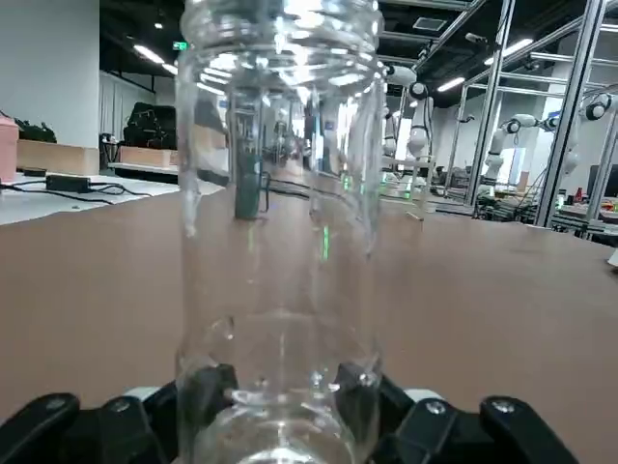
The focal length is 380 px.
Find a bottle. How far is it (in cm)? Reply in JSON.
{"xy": [280, 81], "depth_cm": 7.7}
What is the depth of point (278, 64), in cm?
7.7
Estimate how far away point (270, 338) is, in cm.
8.8
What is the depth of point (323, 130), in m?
0.08
